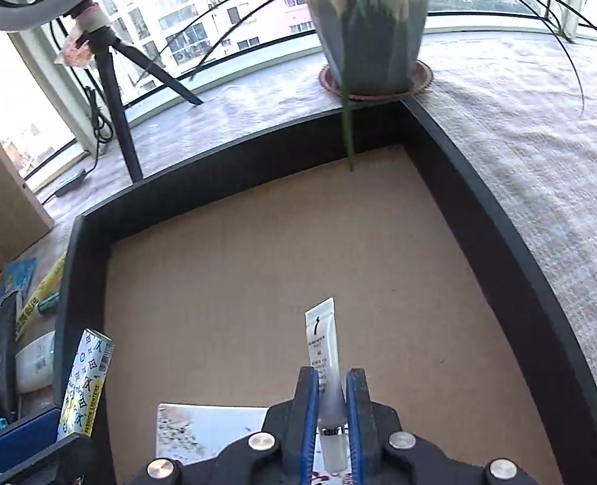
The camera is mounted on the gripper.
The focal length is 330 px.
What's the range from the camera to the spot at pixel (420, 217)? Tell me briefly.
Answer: 233 millimetres from the camera.
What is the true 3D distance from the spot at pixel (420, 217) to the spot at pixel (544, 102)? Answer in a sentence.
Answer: That's roughly 259 millimetres.
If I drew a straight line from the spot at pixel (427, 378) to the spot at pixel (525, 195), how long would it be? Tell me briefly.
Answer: Around 174 millimetres.
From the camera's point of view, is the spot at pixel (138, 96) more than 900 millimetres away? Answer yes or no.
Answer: No
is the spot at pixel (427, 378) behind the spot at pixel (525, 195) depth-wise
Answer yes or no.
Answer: No
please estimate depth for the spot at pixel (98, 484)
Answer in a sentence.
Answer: That's 152 millimetres.
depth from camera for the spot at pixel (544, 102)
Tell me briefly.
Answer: About 293 millimetres.
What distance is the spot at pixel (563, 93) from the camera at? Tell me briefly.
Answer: Approximately 302 millimetres.
